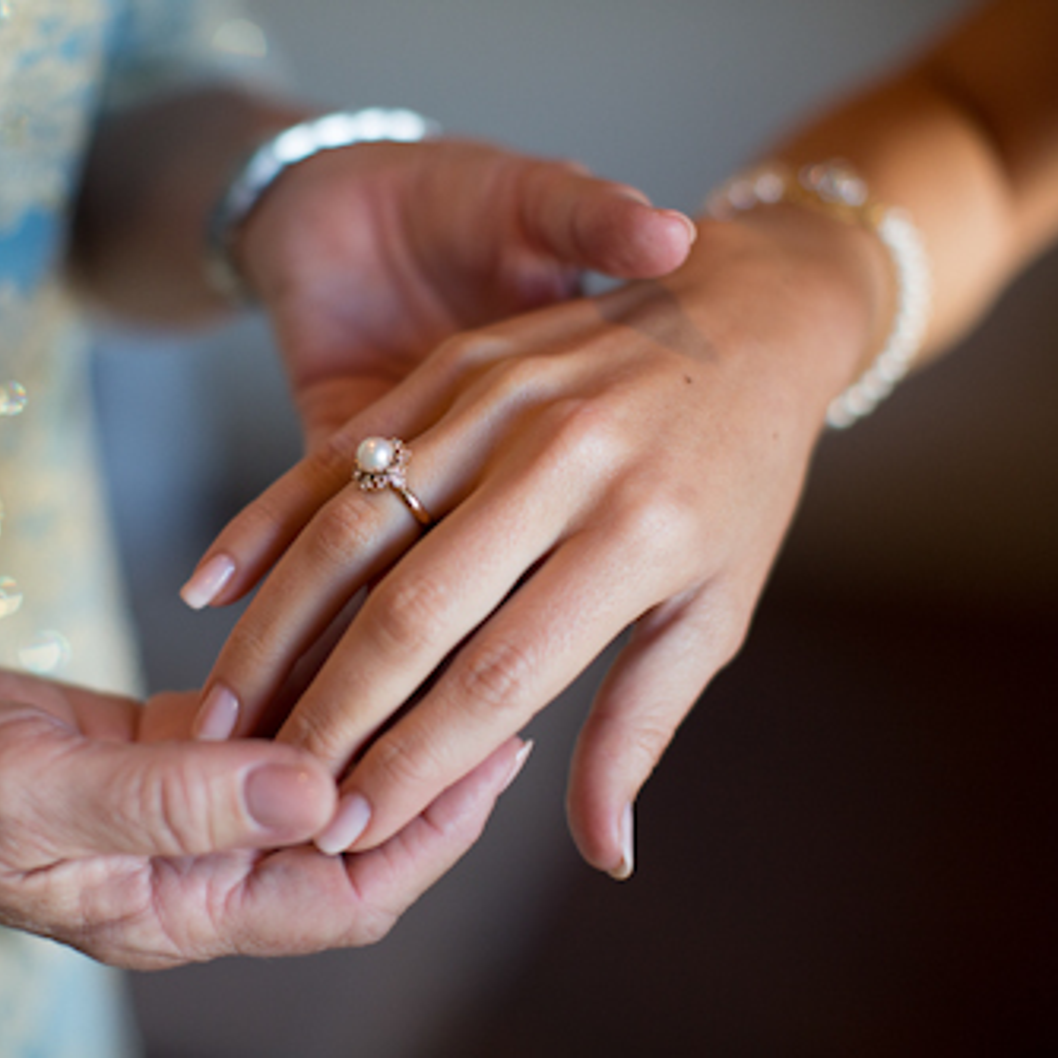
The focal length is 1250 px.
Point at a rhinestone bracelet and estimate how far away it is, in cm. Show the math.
Location: (894, 239)
Edges: (777, 163), (910, 369)
Size in the image = √((910 − 777)² + (369 − 163)²) = 245 px
True size ≈ 5.5 cm
Depth = focal length × true size / size in the image = 1250 × 5.5 / 245 = 28.1 cm
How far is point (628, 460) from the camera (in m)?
0.20
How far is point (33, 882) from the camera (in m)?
0.18
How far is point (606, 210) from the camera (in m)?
0.21
